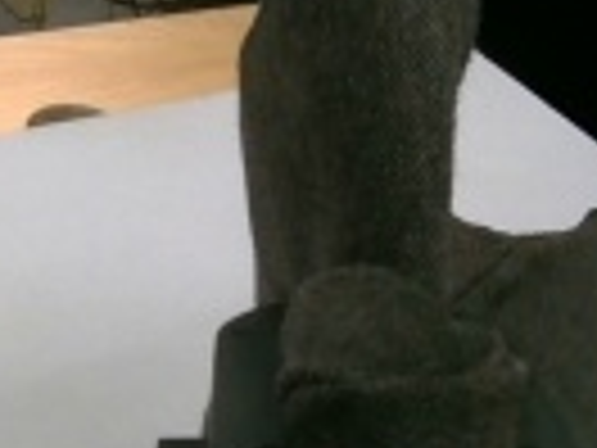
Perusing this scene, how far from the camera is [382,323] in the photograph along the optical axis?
84 millimetres

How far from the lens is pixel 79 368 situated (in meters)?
0.306

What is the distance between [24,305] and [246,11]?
303 millimetres

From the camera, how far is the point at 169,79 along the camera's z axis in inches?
19.60

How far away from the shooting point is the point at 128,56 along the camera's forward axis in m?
0.503

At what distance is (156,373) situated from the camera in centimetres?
31.3

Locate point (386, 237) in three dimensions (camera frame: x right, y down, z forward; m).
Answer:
(0.009, 0.002, 0.098)

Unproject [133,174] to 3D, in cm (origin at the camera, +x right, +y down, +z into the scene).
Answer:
(-6.6, -1.9, 39.4)

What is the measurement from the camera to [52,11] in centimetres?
170.1

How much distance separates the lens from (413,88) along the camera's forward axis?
0.330 feet

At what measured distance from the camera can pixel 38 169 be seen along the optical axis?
0.378 meters

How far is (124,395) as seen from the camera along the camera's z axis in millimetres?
302

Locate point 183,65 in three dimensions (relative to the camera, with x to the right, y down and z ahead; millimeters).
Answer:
(-60, -80, 513)

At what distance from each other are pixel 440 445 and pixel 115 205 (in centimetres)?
31.5
